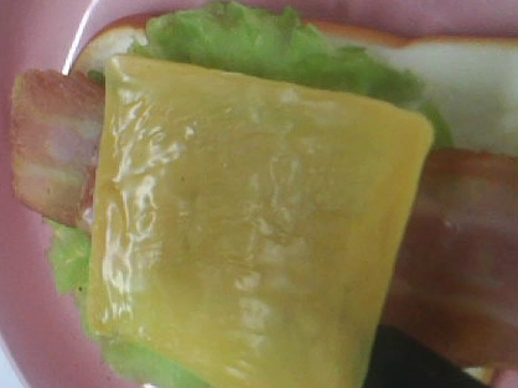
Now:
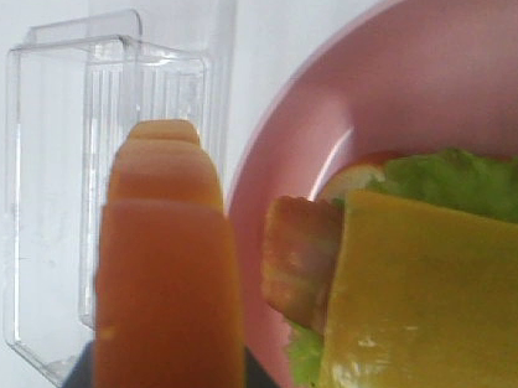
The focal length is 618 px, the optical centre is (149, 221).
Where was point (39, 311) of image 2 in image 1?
out of view
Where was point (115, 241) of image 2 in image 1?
moved
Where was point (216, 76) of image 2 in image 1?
out of view
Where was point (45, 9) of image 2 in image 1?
out of view
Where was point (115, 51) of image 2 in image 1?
out of view
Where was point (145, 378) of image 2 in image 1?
moved
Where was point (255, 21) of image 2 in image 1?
out of view
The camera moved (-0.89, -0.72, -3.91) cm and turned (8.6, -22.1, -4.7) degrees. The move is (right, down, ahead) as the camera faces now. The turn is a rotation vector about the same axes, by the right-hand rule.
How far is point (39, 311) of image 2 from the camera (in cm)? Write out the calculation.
In image 1: out of view, so can't triangulate
Estimated depth ≈ 41.5 cm
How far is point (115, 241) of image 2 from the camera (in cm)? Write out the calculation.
In image 1: it moved, so can't triangulate
Estimated depth ≈ 8.1 cm
